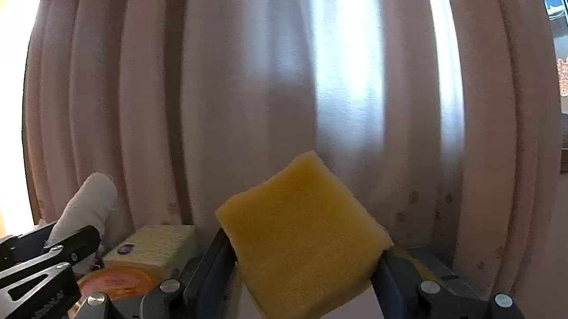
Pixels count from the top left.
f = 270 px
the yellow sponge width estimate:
5.5 centimetres
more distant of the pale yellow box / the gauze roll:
the pale yellow box
